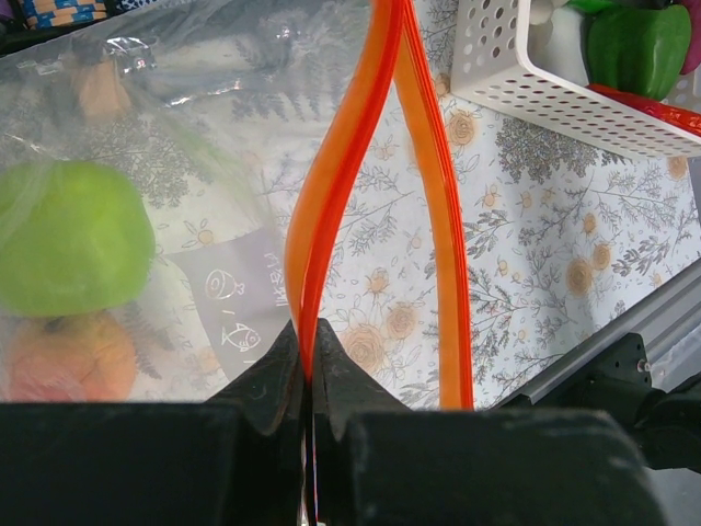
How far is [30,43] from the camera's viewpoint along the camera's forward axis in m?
0.218

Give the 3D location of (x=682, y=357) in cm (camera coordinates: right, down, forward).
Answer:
(39.1, 11.2, 58.0)

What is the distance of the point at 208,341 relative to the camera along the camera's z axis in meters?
0.302

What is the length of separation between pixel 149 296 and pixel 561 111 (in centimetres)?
35.9

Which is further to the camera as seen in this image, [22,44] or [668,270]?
[668,270]

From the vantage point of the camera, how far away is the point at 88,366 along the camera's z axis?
0.858 feet

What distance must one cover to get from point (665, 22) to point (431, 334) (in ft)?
1.130

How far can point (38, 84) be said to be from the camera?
9.91 inches

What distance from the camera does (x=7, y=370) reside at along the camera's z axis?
0.245m

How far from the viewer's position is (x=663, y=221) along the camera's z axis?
1.840 ft

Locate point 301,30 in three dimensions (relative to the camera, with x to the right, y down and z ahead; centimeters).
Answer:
(-3.5, -16.5, 33.3)

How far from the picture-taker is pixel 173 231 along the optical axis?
0.952ft

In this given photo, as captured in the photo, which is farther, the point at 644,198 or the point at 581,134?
the point at 644,198

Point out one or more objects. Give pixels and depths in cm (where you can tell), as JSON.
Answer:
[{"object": "counter", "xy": [551, 218], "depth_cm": 46.6}, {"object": "zipper", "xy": [348, 164]}, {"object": "zip-top bag", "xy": [177, 89], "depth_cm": 29.0}, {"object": "orange fruit", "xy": [67, 356], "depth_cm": 25.7}, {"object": "round green fruit", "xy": [59, 238]}]

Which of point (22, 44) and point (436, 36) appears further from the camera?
point (436, 36)

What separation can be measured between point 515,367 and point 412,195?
19.2 cm

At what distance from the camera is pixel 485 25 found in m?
0.363

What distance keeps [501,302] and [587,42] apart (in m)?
0.274
